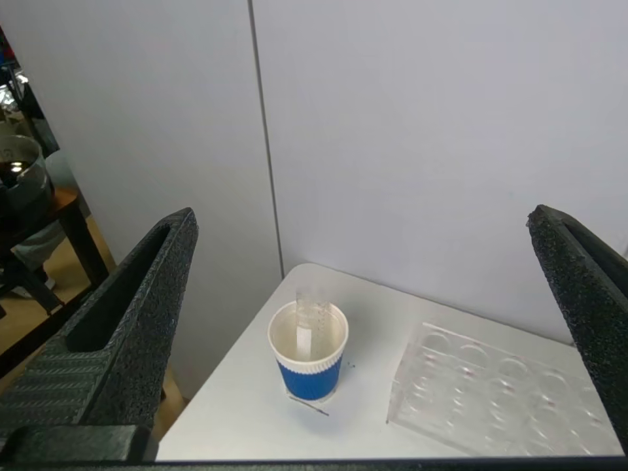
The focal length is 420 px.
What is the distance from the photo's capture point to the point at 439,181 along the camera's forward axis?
44.7 centimetres

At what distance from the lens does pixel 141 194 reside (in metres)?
0.732

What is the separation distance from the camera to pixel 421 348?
42.1 centimetres

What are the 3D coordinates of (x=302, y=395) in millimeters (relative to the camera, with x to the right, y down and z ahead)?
(-11, 172, 455)

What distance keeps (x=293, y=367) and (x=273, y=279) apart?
1.007 ft

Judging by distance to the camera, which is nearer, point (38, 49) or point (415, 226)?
point (415, 226)

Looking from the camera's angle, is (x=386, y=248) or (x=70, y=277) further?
(x=70, y=277)

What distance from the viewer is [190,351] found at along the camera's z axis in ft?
3.534

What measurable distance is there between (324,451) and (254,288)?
364mm

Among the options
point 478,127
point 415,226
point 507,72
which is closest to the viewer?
point 507,72

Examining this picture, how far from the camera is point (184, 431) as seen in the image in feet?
1.484

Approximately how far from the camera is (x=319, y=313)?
0.452m

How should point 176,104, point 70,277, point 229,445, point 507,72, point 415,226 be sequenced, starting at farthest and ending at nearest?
point 70,277 > point 176,104 > point 415,226 > point 229,445 > point 507,72

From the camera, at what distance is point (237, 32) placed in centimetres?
44.7

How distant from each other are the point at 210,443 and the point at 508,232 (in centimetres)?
38.5

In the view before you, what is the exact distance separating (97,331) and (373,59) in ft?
1.247

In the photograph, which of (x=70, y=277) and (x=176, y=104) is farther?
(x=70, y=277)

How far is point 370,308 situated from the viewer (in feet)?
1.858

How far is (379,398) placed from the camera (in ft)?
1.547

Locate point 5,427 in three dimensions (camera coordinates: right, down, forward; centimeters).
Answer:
(-4.5, 2.8, 6.4)

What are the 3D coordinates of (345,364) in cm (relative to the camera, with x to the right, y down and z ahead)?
(3.8, 15.6, 51.0)

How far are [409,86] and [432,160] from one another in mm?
81

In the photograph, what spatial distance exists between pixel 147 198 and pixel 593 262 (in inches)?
28.64
